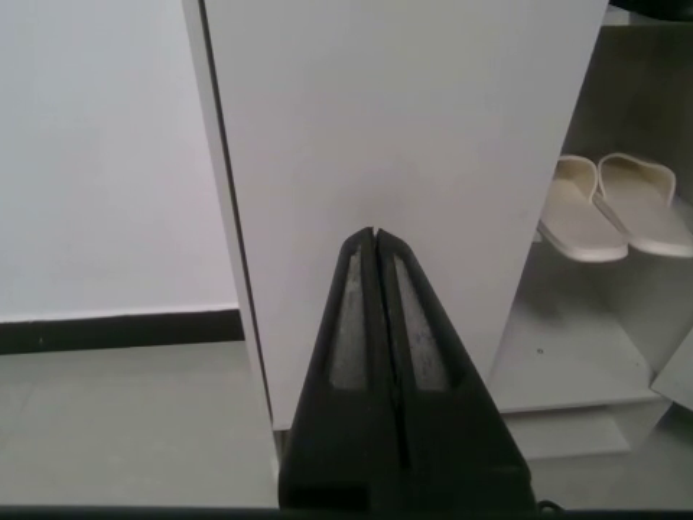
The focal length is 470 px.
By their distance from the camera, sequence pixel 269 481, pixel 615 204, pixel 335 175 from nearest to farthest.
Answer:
pixel 335 175
pixel 615 204
pixel 269 481

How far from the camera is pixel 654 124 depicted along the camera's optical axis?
57.1cm

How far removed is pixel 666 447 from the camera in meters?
0.667

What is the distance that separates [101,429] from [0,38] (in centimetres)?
51.1

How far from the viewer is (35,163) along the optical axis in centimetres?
57.9

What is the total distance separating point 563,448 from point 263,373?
45.2cm

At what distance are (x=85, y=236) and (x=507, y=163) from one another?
57.0cm

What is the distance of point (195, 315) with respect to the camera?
74.8 cm

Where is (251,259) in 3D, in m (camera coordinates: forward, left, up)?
(0.355, 0.071, 0.000)

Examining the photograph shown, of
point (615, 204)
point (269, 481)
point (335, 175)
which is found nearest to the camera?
point (335, 175)

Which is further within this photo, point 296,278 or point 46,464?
point 46,464

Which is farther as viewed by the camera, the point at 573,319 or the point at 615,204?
the point at 573,319

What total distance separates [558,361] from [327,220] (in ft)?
1.359

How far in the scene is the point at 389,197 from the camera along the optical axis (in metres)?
0.339

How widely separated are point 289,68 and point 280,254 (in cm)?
13.6

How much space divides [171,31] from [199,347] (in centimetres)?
48.0

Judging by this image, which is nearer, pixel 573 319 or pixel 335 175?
pixel 335 175

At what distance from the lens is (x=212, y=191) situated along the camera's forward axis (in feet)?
2.041

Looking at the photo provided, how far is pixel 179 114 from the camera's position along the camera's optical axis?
55.6cm

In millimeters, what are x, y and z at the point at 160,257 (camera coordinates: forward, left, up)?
(683, 270, 3)

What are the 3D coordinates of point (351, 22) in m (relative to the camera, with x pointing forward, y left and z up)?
(0.264, -0.003, 0.132)

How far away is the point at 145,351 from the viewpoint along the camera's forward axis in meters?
0.771

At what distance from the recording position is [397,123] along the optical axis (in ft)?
1.003
